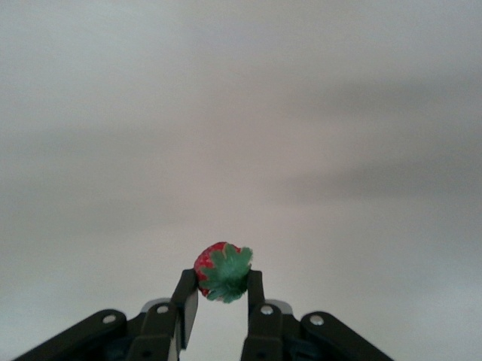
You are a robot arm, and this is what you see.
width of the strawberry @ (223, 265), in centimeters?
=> 2.8cm
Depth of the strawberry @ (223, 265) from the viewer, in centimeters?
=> 15.0cm
